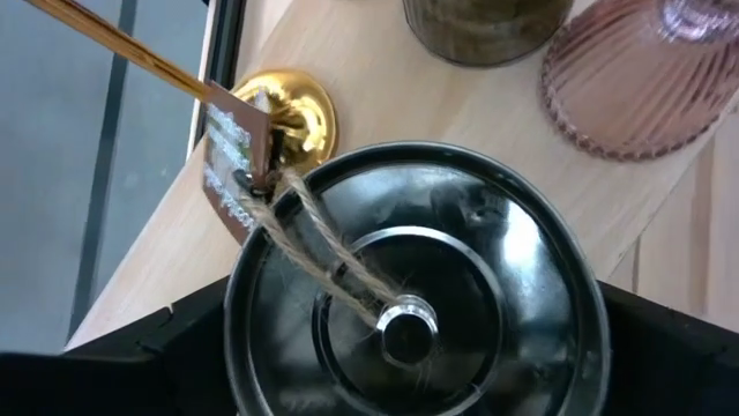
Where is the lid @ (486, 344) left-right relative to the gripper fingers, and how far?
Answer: right: 1.2 cm
